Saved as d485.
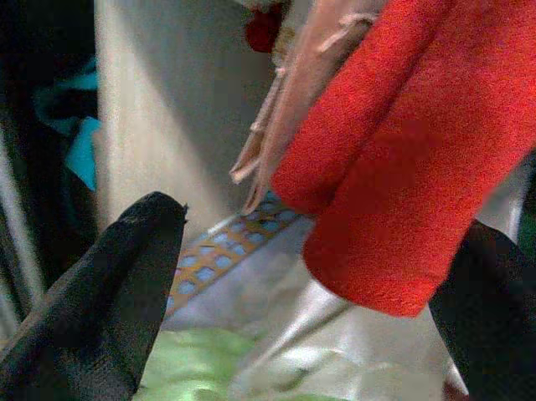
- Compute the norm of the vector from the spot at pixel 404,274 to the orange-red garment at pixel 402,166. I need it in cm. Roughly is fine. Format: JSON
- {"answer_cm": 2}
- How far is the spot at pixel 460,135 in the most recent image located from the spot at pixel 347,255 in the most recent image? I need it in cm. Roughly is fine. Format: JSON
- {"answer_cm": 3}
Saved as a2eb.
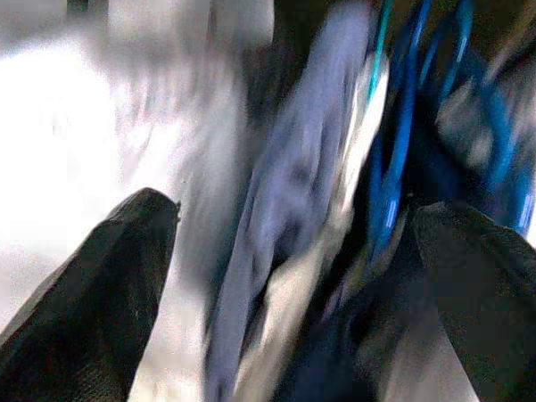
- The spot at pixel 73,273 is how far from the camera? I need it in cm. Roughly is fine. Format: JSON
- {"answer_cm": 6}
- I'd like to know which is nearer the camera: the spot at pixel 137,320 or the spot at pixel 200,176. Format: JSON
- {"answer": "spot at pixel 137,320"}
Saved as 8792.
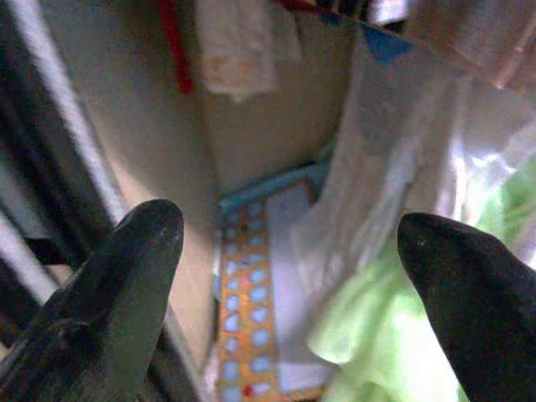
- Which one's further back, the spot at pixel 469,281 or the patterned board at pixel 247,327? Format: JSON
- {"answer": "patterned board at pixel 247,327"}
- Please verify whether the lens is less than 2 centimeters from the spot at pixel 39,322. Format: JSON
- {"answer": false}
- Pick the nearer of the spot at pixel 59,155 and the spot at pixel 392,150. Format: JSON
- {"answer": "spot at pixel 59,155"}
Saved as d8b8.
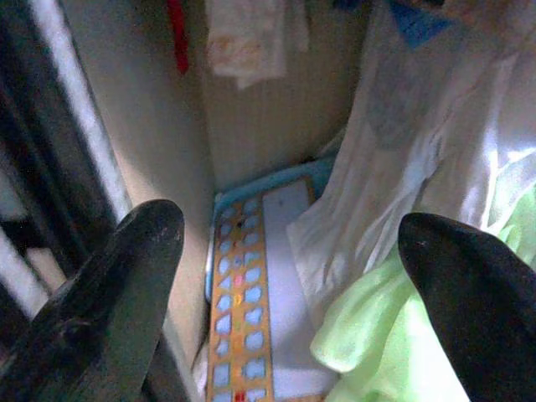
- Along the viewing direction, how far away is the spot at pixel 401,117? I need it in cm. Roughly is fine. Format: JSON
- {"answer_cm": 36}
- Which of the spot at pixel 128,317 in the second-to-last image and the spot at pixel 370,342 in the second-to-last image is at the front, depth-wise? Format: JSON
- {"answer": "spot at pixel 128,317 in the second-to-last image"}
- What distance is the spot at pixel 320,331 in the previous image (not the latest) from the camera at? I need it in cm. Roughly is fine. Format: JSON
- {"answer_cm": 38}
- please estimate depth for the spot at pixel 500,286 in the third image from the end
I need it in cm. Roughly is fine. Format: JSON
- {"answer_cm": 7}
